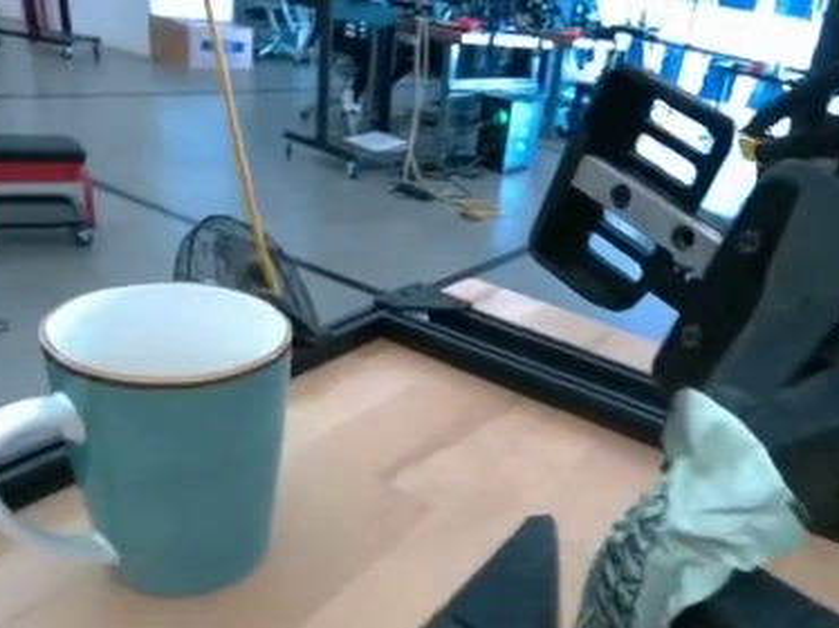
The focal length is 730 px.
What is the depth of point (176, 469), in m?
0.28
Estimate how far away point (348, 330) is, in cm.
55.2
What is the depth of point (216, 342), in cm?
29.2
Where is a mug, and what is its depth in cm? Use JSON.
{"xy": [167, 351], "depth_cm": 28.0}
